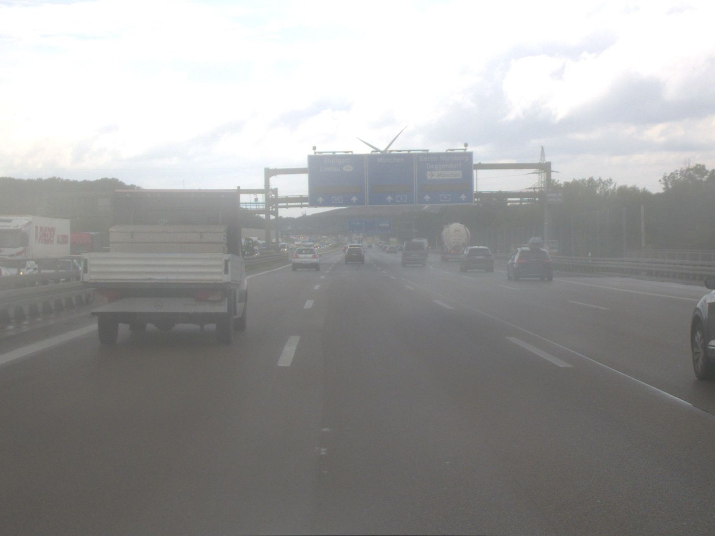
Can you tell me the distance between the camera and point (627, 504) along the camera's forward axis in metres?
9.05

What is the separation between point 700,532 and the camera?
8069mm

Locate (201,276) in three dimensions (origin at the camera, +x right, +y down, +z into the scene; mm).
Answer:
(-2024, 104, 19889)

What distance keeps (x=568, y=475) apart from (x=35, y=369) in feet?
31.5

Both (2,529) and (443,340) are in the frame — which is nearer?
(2,529)

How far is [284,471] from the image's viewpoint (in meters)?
10.1

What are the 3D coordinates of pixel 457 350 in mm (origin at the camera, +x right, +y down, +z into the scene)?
(1401, 1147, 21433)

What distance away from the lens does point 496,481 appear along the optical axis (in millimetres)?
9779

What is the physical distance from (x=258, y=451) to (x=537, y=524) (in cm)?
321

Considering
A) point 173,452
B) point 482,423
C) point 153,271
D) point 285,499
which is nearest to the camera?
point 285,499

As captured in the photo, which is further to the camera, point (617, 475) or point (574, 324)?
point (574, 324)

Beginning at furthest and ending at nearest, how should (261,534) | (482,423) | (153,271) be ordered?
(153,271) → (482,423) → (261,534)

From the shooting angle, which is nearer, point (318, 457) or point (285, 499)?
point (285, 499)

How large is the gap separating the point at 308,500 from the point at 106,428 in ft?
12.9

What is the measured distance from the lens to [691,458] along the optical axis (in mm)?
10942

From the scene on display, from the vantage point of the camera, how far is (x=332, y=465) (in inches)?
417

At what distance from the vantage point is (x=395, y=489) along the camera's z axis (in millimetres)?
9299

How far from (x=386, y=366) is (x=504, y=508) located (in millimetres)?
9606

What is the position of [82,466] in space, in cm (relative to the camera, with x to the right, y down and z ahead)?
(-188, 134, 1047)

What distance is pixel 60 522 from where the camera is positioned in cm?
820

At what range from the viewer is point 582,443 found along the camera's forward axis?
11.8 metres

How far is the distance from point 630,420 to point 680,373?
4839 millimetres

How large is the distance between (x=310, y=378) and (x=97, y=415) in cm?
405
